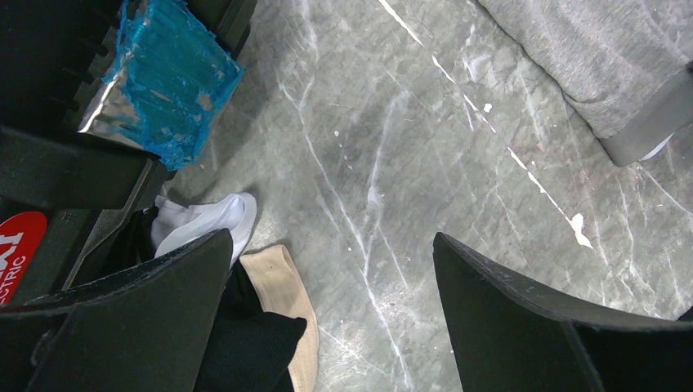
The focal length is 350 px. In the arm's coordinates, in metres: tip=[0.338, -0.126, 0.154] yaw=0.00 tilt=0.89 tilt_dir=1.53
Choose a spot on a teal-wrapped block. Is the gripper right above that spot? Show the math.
Teal-wrapped block: at (167, 73)
Going straight down, the gripper lands at: (330, 220)
Gap right in the picture ≈ -0.073 m
Gap up in the picture ≈ 0.072 m
Picture right, in the arm's axes = (cos(yaw), sin(yaw)) = (cos(0.00), sin(0.00)) = (1.000, 0.000)
Picture up, in the arm's axes = (-sin(yaw), cos(yaw)) = (0.000, 1.000)
Move = gap right × picture right + gap up × picture up = -0.073 × (1.000, 0.000) + 0.072 × (0.000, 1.000) = (-0.073, 0.072) m
Goal = tip + move = (0.338, -0.126) + (-0.073, 0.072) = (0.265, -0.054) m
Distance to move = √((-0.073)² + 0.072²) = 0.103 m
Lined up (within 0.02 m)? 0.103 ≥ 0.02, so no
